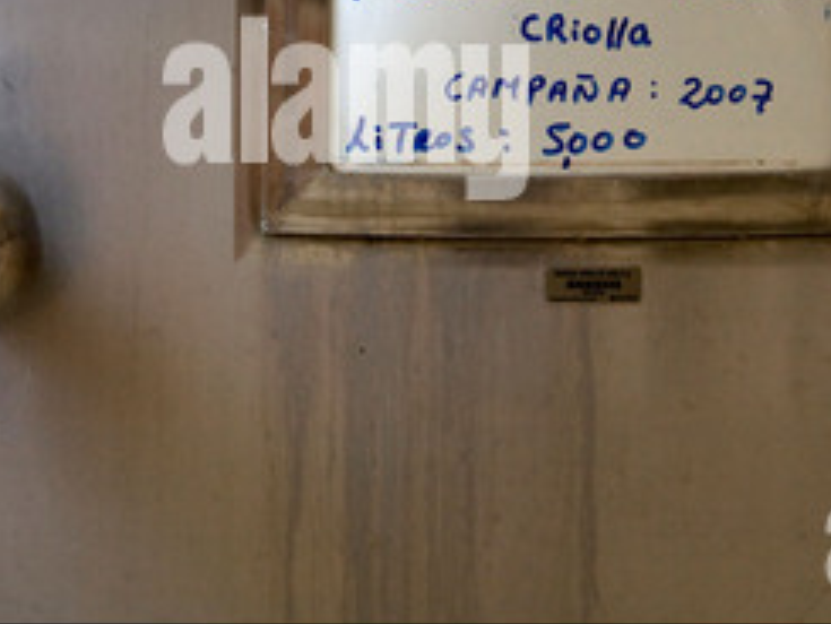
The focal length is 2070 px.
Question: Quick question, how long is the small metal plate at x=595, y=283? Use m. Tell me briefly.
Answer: 0.040m end to end.

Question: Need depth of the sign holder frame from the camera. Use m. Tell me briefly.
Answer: Maybe 0.901m.

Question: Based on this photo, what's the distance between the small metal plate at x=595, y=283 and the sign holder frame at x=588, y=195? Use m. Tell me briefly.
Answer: I'd say 0.040m.

